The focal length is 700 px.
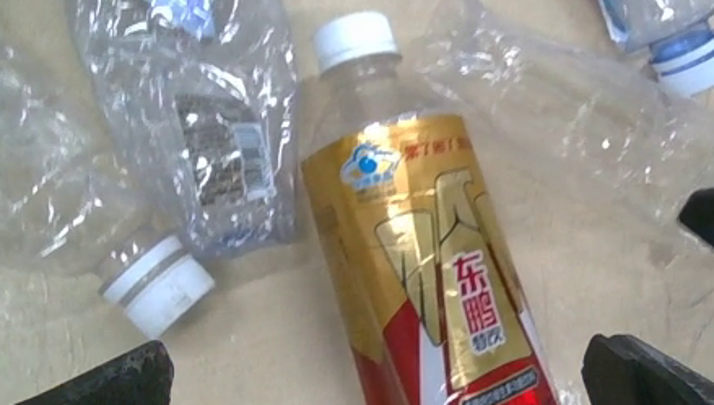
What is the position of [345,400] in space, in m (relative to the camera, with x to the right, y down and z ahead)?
(-0.004, 0.082, 0.287)

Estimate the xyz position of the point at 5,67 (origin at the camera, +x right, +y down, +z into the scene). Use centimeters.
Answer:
(-12.4, -4.8, 26.3)

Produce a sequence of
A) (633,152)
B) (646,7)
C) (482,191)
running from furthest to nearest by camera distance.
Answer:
(633,152) → (646,7) → (482,191)

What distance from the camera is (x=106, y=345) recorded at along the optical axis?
0.269 m

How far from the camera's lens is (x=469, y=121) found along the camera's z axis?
1.024 feet

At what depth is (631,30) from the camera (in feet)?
1.024

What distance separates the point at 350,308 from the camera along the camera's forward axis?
25.3 cm

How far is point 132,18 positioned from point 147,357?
0.159 metres

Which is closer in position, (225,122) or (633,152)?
(225,122)

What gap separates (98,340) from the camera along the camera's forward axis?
0.269 meters

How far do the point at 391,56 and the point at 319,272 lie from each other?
9.2 centimetres

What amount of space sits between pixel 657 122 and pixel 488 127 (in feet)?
0.302

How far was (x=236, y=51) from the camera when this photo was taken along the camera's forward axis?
0.860 ft

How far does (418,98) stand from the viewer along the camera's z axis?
254 millimetres

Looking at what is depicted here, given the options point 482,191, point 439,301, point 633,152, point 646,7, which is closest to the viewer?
point 439,301

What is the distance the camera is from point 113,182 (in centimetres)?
26.0

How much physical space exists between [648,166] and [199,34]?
216 mm

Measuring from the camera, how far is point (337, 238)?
24.5cm

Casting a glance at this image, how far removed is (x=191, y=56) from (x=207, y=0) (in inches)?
0.82

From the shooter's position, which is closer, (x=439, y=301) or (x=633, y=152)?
(x=439, y=301)

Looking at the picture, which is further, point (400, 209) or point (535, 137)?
point (535, 137)

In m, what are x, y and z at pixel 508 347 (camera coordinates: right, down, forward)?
(0.053, 0.051, 0.239)

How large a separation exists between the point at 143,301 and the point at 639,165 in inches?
9.20
